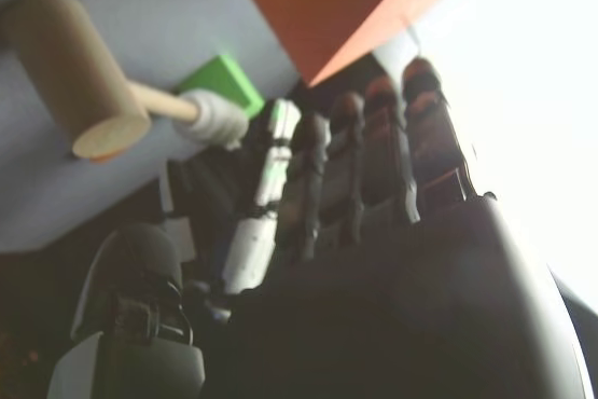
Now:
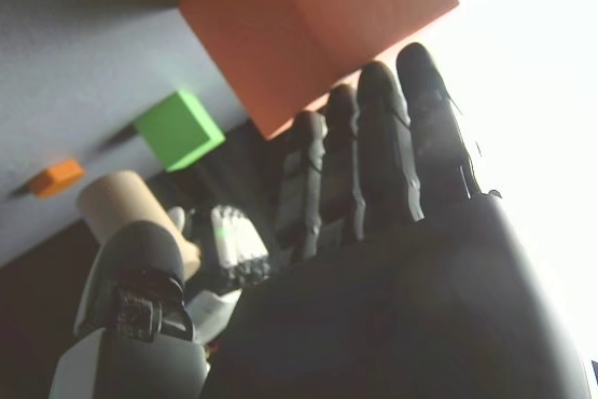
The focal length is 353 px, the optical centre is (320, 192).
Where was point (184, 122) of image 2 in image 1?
[227, 85]
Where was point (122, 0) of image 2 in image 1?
out of view
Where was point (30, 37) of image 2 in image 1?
out of view
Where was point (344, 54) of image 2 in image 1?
out of view
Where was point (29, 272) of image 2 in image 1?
[85, 242]
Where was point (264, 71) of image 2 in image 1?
[310, 2]
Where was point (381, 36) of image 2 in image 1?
out of view
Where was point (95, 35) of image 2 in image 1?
out of view
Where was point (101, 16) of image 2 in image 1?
out of view
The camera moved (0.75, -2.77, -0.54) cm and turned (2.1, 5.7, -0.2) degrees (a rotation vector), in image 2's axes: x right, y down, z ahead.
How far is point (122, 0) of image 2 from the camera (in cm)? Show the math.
Same point in image 1: out of view, so can't triangulate
Estimated depth ≈ 19.0 cm
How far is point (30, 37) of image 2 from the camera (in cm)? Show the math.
Same point in image 1: out of view, so can't triangulate
Estimated depth ≈ 16.9 cm
